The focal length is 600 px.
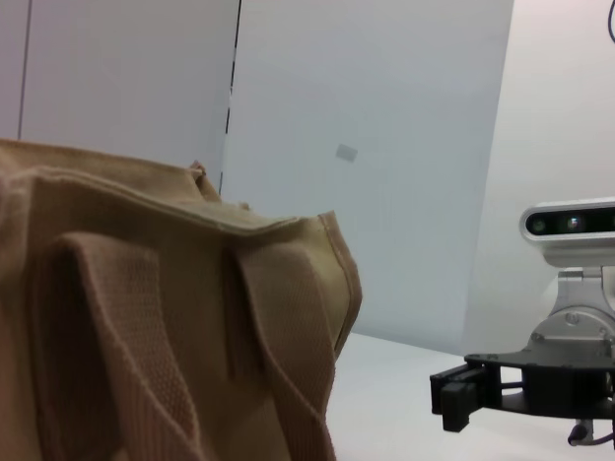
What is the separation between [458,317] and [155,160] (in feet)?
1.490

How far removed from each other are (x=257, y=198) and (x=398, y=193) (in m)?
0.217

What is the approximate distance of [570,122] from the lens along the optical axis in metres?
1.493

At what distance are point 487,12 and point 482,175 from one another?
0.212 metres

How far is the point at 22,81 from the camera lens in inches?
22.03

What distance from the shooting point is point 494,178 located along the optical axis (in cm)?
155.3

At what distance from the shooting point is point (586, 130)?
4.857 ft

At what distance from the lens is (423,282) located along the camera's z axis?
835 millimetres

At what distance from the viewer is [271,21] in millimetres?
892

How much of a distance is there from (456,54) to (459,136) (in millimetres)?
108

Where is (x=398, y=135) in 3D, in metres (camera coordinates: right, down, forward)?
(0.127, -0.132, 0.837)

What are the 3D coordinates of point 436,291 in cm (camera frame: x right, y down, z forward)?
(17.7, 8.4, 82.9)

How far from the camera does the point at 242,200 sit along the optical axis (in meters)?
0.922

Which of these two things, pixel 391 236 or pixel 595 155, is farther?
pixel 595 155

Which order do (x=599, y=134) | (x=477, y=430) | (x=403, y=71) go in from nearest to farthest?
(x=477, y=430) < (x=403, y=71) < (x=599, y=134)

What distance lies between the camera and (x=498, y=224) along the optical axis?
1.538 m

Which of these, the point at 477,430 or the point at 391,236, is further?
the point at 391,236

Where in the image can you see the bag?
(144, 292)
